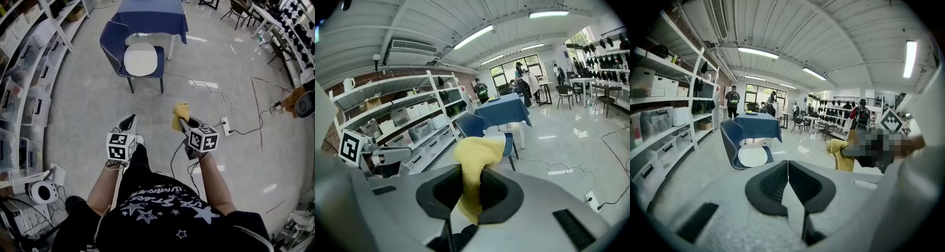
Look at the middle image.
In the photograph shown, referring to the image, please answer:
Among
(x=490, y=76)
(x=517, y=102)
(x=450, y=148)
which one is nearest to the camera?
(x=517, y=102)

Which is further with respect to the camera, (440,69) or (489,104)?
(440,69)

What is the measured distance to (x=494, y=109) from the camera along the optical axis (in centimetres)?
101.9

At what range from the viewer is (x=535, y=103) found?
2.71 meters

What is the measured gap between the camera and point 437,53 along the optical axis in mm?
2089

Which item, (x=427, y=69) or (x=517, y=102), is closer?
(x=517, y=102)

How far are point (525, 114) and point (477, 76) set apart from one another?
18.713 ft

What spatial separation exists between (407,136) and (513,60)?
254.38 inches

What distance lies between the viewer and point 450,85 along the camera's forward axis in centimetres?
225.0

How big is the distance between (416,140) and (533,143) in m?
2.06

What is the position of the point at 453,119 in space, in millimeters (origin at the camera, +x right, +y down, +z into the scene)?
(-516, -169, 2188)

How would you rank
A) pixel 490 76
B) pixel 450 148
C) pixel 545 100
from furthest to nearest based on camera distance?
pixel 490 76 → pixel 545 100 → pixel 450 148

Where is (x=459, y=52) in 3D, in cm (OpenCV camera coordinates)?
(-52.8, -294.2, 255.7)

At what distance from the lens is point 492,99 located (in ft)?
4.29

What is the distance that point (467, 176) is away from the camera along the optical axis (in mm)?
93

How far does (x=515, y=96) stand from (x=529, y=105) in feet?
6.70

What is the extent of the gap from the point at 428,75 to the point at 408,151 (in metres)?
2.09

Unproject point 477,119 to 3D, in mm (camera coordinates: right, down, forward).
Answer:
(69, -79, 1037)

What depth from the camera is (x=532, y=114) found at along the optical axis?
2.05m

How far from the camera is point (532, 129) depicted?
4.784 ft

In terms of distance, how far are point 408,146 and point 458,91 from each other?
2.17m

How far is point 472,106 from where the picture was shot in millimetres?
3415

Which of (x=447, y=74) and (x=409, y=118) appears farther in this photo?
(x=447, y=74)
